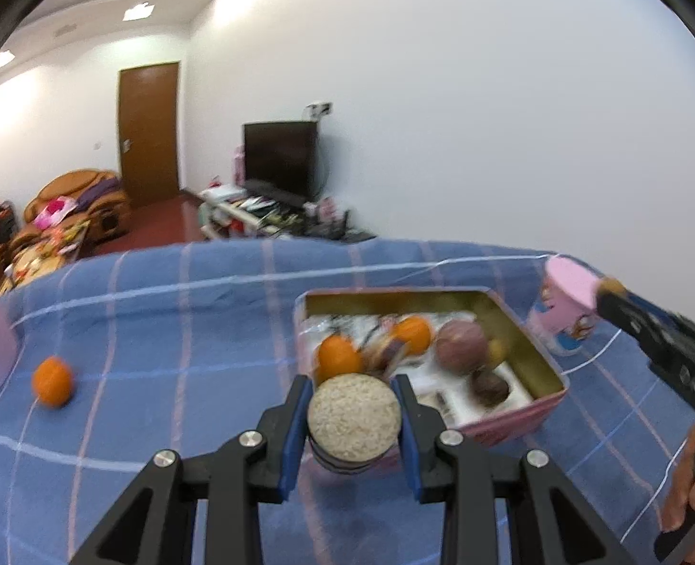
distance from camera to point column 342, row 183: 58.7 inches
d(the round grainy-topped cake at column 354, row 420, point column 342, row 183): 59.7 inches
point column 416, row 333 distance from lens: 9.7 inches
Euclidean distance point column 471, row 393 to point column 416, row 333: 2.8 inches
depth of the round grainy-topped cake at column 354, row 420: 3.4 inches
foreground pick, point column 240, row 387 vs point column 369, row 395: point column 369, row 395
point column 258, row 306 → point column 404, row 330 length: 5.4 inches
